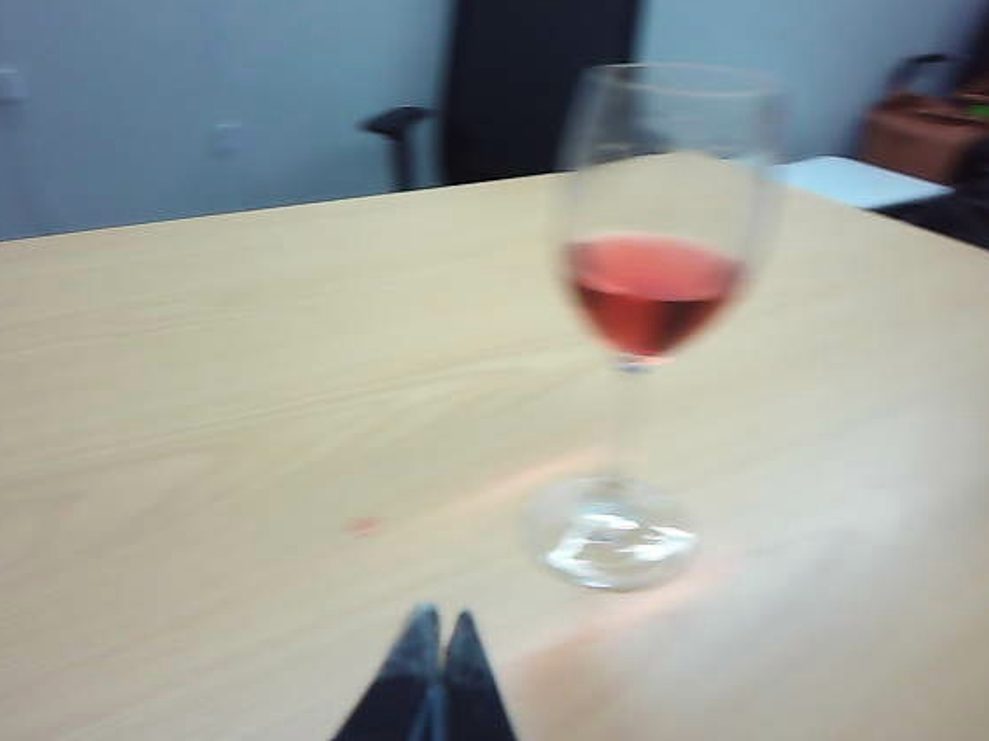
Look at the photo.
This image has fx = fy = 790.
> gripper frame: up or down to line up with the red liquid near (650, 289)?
down
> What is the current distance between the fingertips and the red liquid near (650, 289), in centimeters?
18.6 centimeters
